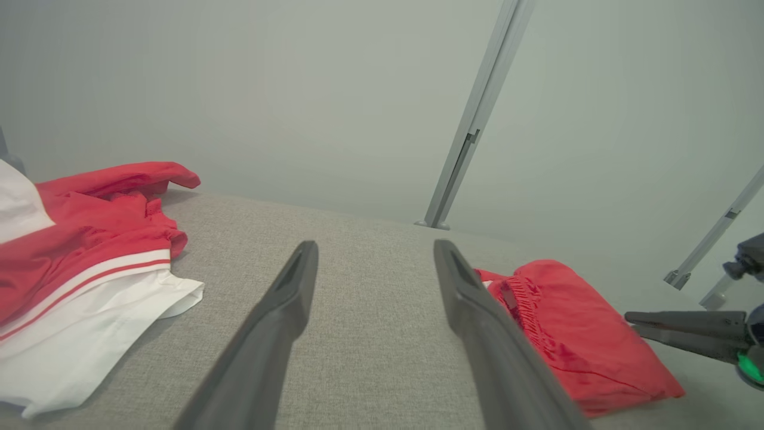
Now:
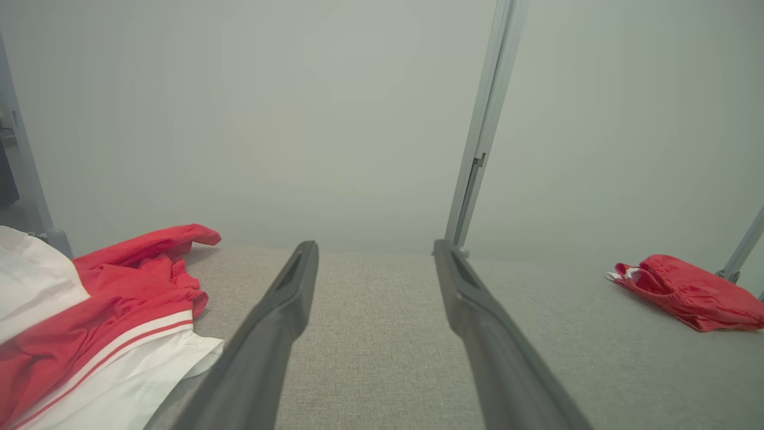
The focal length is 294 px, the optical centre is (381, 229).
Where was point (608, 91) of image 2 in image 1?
[607, 83]
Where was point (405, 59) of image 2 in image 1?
[413, 16]
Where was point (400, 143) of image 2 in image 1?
[396, 107]
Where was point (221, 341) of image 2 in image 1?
[200, 284]
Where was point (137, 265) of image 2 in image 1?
[108, 197]
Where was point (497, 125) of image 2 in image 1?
[495, 101]
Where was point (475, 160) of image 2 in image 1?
[468, 135]
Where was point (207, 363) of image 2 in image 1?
[185, 305]
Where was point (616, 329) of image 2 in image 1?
hidden
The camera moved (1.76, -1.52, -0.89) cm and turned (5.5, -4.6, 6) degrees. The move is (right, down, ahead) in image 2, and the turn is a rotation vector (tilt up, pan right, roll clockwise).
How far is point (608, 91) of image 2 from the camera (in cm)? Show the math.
Match in image 1: (607, 83)
Lens distortion: too large to triangulate
Depth by eye ≈ 68.7 cm
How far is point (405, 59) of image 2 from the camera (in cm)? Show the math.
Match in image 1: (413, 16)
Lens distortion: small
With the camera's turn undone = (413, 16) rotated by (-5.5, 4.6, -6) degrees = (414, 52)
Shift in x = 414 - 405 = 9 px, too small to triangulate
Depth by eye ≈ 61.4 cm
